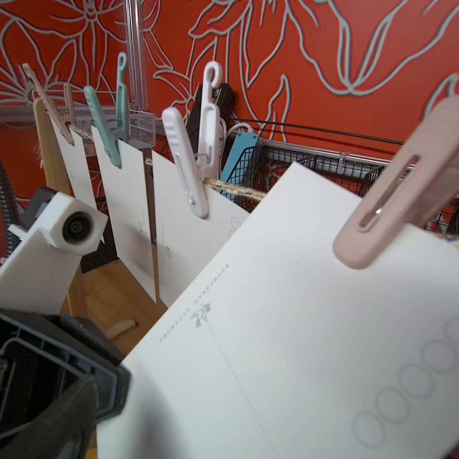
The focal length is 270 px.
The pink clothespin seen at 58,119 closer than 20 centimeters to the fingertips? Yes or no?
No.
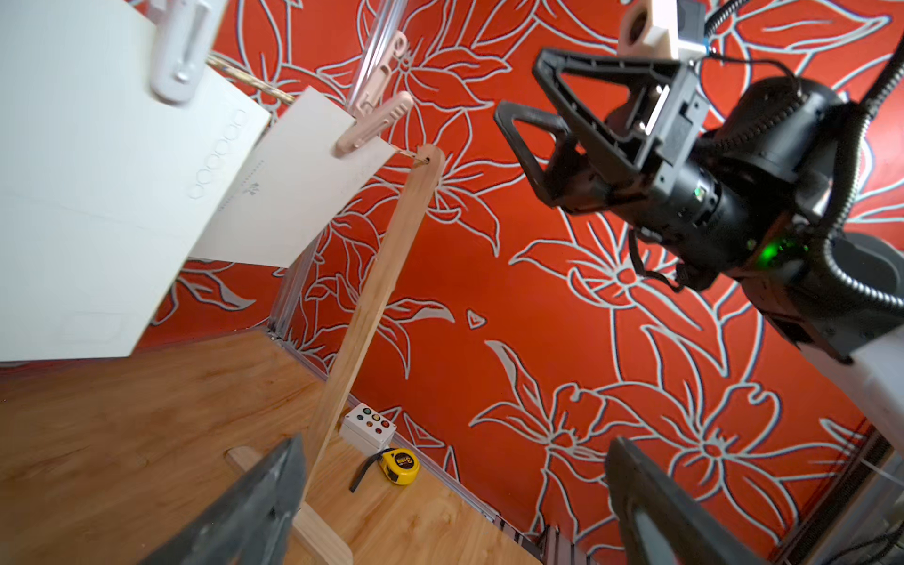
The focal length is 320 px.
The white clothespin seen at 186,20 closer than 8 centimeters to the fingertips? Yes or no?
No.
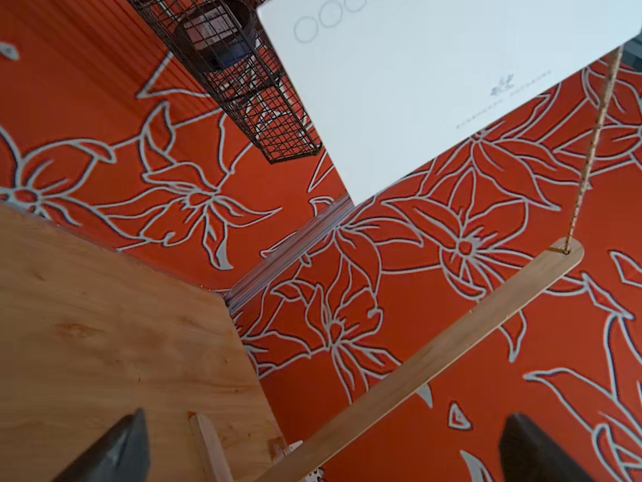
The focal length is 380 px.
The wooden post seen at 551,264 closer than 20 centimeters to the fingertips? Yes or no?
No.
